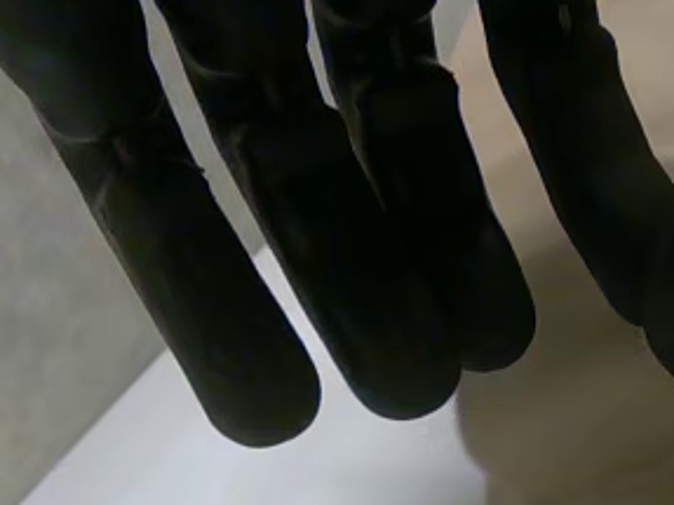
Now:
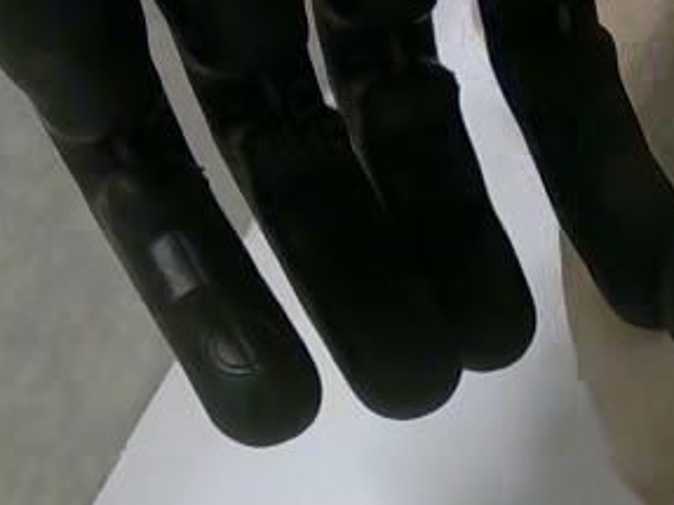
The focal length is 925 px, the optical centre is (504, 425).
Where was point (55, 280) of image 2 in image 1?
out of view
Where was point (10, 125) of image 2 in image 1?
out of view
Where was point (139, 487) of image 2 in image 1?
out of view
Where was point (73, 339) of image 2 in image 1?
out of view
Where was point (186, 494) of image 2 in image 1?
out of view
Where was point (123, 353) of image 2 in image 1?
out of view
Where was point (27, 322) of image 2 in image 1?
out of view
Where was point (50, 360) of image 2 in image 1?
out of view
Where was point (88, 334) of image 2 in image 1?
out of view
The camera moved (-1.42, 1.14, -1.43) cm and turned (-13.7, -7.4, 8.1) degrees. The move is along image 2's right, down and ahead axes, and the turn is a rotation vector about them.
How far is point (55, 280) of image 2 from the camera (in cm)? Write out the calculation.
In image 1: out of view, so can't triangulate
Depth ≈ 47.8 cm
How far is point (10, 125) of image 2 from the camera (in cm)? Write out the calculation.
In image 1: out of view, so can't triangulate
Depth ≈ 45.9 cm
